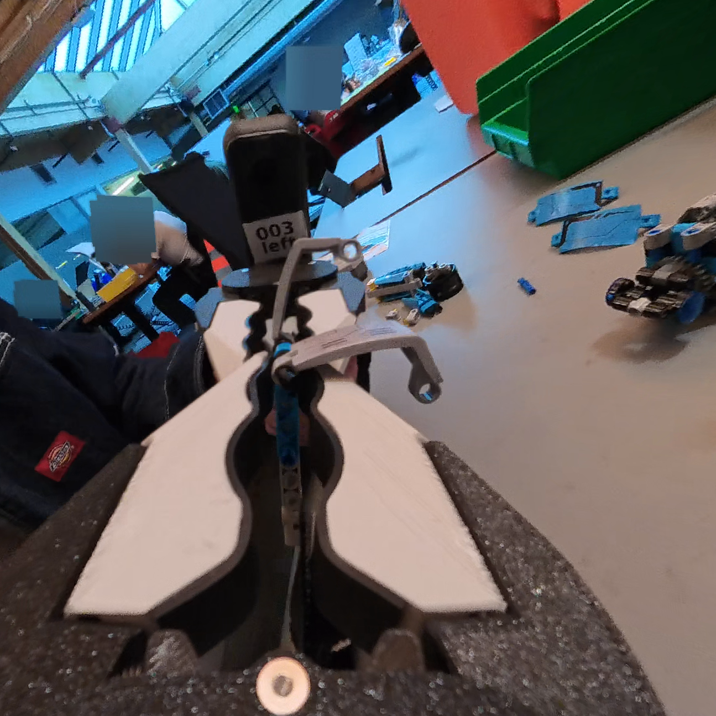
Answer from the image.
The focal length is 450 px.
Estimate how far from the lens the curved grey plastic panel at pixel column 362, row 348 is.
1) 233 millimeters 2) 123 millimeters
2) 123 millimeters
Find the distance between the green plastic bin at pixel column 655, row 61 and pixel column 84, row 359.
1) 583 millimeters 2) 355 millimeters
1) 583 millimeters
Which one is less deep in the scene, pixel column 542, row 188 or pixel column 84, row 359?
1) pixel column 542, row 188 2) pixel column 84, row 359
2) pixel column 84, row 359
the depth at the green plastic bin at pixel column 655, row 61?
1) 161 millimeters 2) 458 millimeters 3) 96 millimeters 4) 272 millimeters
2) 458 millimeters
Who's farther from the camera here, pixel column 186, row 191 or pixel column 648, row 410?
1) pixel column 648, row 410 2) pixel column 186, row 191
2) pixel column 186, row 191
